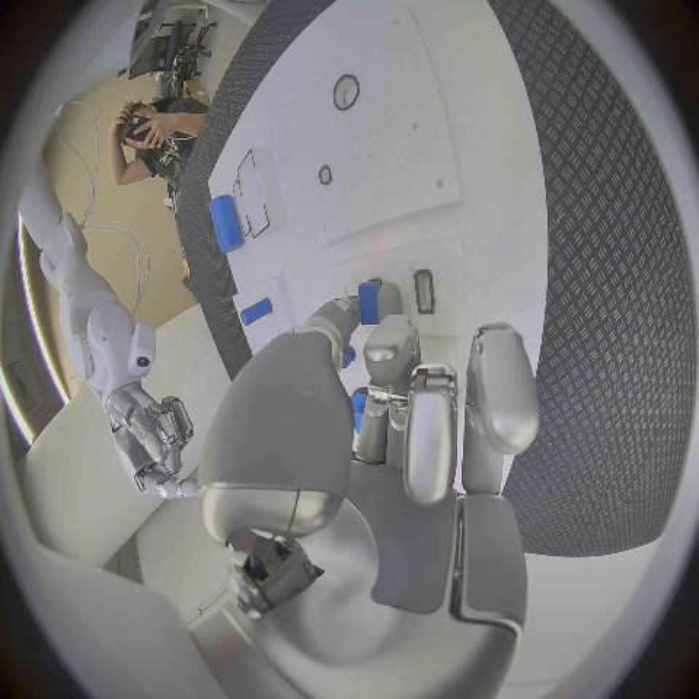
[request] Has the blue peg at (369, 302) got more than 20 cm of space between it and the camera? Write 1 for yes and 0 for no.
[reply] 0
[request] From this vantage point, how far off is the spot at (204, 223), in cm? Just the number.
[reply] 29.5
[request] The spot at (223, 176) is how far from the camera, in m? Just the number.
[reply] 0.199
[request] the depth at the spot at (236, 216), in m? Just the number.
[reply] 0.205
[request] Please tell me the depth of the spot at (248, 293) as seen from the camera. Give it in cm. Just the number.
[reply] 24.5
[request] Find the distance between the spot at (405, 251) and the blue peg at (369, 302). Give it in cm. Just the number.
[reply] 3.6
